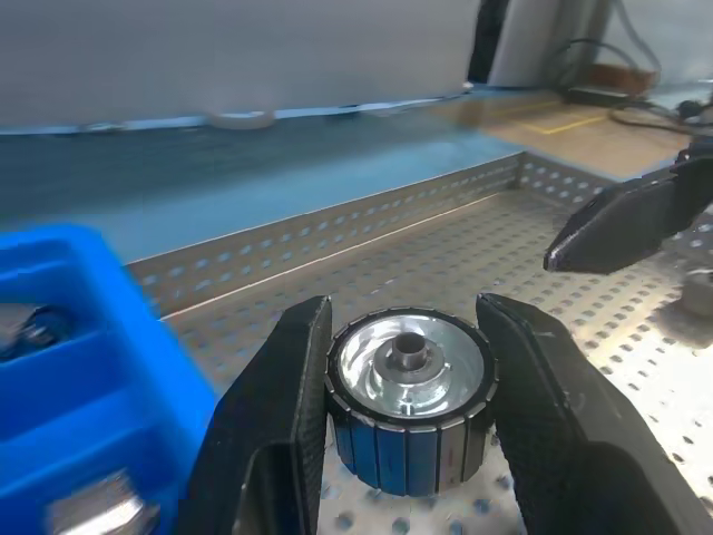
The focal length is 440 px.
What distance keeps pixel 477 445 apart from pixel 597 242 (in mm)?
97

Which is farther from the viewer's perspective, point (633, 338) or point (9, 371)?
point (633, 338)

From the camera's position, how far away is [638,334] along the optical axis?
27.2cm

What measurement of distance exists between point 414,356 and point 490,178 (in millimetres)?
388

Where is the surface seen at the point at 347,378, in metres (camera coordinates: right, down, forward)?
(-0.002, 0.020, 0.082)

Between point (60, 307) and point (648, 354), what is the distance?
12.60 inches

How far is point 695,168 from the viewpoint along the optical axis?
0.468ft

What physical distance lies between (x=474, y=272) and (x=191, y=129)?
418 mm

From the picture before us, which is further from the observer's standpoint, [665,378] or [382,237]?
[382,237]

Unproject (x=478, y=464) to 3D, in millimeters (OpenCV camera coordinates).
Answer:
(23, 36, 82)

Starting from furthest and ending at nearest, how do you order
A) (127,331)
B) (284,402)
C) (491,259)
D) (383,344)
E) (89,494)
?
1. (491,259)
2. (127,331)
3. (89,494)
4. (383,344)
5. (284,402)

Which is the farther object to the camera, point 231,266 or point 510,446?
point 231,266

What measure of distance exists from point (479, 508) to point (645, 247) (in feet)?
0.387

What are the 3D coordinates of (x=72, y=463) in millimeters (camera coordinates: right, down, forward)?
(-86, 58, 131)

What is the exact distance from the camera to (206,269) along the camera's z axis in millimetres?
268

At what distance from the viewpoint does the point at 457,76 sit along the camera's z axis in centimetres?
80.0

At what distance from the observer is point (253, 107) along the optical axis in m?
0.591

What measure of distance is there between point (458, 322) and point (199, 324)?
0.202 metres

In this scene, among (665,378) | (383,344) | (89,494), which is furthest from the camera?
(665,378)

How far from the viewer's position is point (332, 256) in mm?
326

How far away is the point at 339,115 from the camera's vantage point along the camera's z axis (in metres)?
0.675

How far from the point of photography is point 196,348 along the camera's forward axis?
0.795ft

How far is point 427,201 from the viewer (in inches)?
14.94
